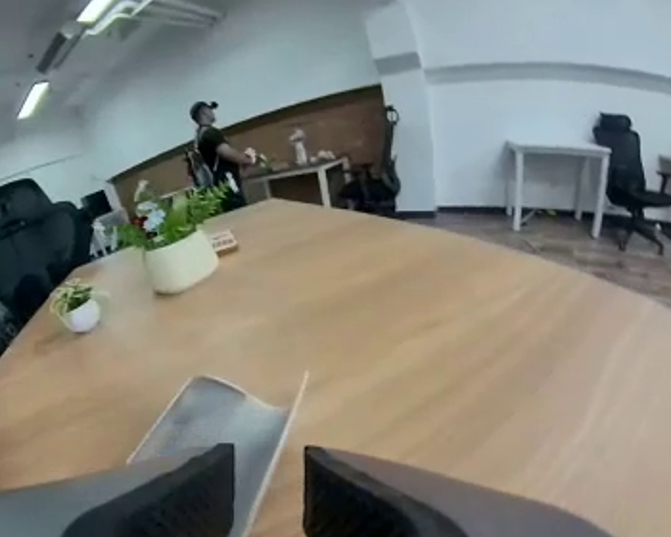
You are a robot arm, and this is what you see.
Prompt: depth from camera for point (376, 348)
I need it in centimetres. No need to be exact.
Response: 23

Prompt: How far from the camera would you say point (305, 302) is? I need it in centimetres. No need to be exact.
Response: 32

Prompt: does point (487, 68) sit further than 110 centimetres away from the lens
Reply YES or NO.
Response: YES

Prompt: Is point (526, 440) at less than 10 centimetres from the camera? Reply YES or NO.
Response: NO

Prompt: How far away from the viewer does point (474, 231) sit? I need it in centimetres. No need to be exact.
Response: 254

